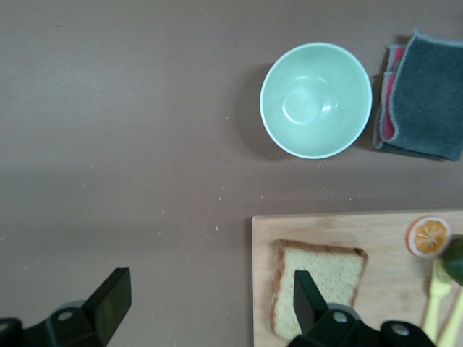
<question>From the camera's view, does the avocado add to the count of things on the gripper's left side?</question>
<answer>No</answer>
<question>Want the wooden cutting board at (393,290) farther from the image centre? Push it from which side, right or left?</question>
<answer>Left</answer>
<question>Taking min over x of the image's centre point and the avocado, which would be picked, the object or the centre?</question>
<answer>The centre</answer>
